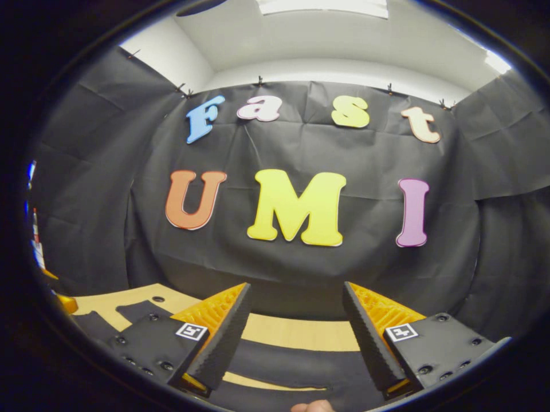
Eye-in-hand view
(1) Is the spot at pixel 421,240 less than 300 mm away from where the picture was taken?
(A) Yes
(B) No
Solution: B
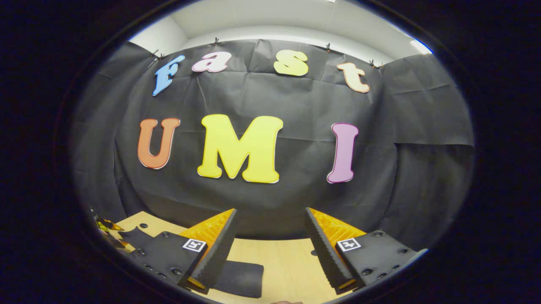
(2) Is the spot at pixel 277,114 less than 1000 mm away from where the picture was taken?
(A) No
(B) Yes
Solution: B
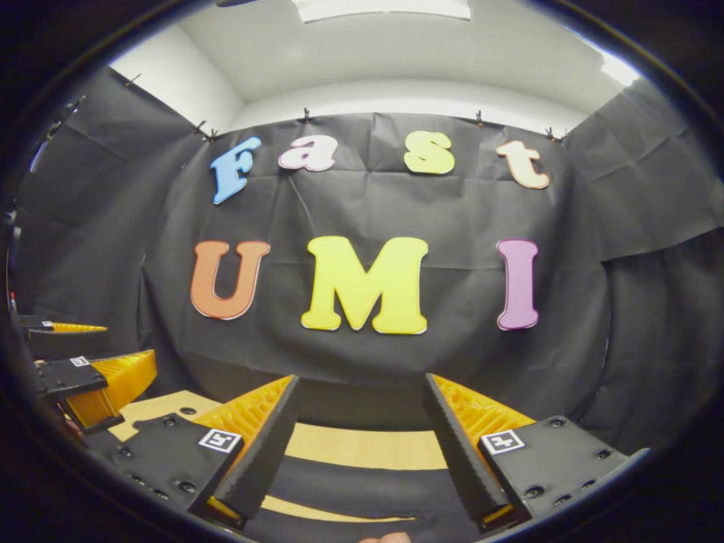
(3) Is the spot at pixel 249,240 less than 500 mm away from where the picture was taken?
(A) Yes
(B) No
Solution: B
